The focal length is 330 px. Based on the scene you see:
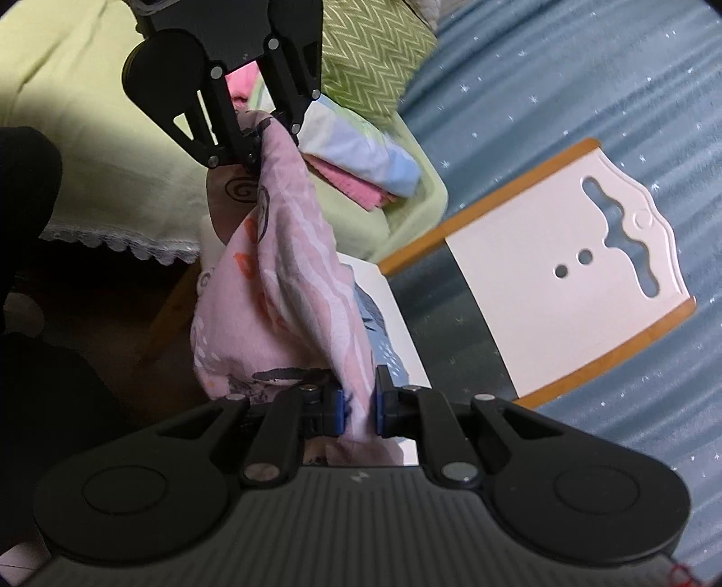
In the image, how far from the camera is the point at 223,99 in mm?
136

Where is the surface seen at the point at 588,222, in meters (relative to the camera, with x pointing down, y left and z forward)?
(-0.127, -0.389, 0.475)

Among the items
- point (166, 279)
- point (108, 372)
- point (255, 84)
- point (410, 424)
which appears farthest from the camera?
point (166, 279)

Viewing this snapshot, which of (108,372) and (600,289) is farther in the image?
(108,372)

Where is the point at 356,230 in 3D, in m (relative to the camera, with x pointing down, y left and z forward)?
(-0.150, 0.013, 0.765)

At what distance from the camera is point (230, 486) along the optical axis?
0.171 feet

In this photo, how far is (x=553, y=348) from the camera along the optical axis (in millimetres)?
489

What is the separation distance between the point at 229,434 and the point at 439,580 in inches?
2.22

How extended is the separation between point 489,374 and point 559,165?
0.518 metres

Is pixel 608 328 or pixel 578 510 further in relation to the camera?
pixel 608 328

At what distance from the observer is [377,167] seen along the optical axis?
0.710 m

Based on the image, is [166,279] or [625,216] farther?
[166,279]

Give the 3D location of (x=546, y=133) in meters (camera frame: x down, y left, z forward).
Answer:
(-0.457, -0.516, 0.762)

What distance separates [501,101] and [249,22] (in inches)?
39.26

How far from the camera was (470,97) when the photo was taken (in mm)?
907

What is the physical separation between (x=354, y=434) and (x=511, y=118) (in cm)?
102.5

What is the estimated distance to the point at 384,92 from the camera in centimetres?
74.1

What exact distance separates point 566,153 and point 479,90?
561 mm

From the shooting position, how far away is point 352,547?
39 mm

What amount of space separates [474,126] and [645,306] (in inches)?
29.19

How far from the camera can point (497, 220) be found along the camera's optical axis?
0.564m

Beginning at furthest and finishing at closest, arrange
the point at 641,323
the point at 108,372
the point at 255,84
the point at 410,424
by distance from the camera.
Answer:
the point at 108,372
the point at 255,84
the point at 641,323
the point at 410,424

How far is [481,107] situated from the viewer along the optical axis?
34.93 inches
